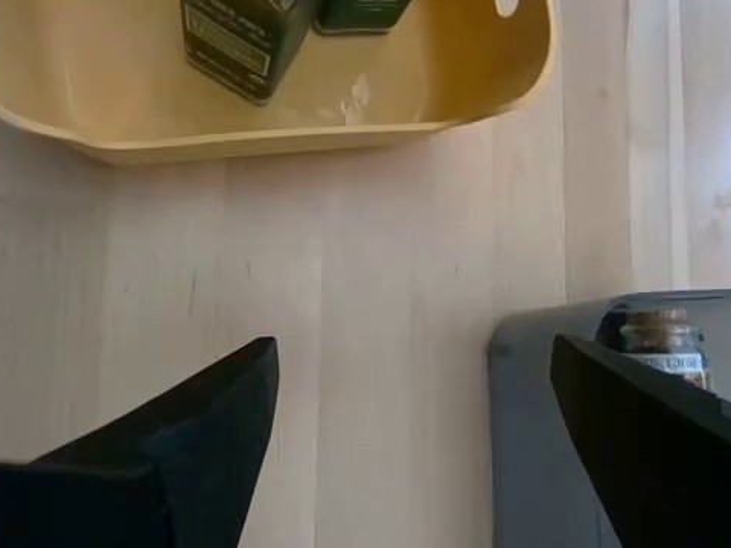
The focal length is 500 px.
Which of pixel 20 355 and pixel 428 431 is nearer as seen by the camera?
pixel 20 355

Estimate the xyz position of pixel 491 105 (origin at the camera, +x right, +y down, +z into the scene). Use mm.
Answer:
(52, -70, 204)

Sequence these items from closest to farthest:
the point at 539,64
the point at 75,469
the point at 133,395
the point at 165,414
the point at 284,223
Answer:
the point at 75,469
the point at 165,414
the point at 539,64
the point at 133,395
the point at 284,223

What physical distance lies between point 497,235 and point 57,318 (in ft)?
0.70

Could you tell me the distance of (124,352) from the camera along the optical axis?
21.0 centimetres

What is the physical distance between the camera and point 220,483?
7.5 cm

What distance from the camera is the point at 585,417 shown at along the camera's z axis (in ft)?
0.31

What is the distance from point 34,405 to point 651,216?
340 millimetres

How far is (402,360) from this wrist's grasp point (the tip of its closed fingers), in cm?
14.1

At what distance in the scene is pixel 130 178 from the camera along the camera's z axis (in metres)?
0.22

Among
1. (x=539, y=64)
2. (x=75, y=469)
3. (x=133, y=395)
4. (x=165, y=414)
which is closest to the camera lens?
(x=75, y=469)

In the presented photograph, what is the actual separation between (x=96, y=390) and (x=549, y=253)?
23.7 centimetres

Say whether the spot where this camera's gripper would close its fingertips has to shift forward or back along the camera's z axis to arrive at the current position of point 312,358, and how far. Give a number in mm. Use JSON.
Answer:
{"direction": "forward", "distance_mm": 126}

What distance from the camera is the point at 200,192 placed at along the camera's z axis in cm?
22.5

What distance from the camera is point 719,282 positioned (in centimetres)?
31.6

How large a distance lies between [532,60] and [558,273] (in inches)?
5.02

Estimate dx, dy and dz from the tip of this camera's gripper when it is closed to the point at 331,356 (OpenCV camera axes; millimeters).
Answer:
(-28, 21, 128)

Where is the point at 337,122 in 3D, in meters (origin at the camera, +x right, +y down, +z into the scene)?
(-0.014, -0.075, 0.244)

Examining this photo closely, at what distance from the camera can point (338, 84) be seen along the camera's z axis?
0.25m

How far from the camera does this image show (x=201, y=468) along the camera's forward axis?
68 millimetres

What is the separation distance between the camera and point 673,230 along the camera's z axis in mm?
307

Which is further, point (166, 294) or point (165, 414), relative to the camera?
point (166, 294)

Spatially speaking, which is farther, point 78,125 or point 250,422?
point 78,125

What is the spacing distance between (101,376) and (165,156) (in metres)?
0.10

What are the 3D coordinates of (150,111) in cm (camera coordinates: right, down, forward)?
(-9.5, -7.1, 21.6)

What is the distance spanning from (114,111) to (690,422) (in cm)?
22.9

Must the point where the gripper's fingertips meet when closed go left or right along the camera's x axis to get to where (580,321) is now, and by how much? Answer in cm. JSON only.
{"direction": "right", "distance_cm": 7.9}
